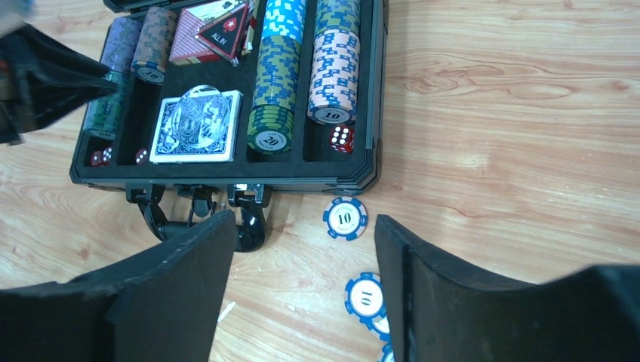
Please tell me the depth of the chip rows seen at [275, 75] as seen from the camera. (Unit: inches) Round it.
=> Somewhere near 11 inches.
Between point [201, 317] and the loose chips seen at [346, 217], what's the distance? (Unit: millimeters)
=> roughly 188 millimeters
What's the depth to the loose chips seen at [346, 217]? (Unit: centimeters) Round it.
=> About 29 centimeters from the camera.
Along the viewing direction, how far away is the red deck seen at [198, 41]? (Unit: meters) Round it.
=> The camera is 0.32 meters from the red deck seen at [198, 41].
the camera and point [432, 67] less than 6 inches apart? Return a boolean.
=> False
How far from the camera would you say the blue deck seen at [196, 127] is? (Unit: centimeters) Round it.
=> Maybe 29 centimeters.
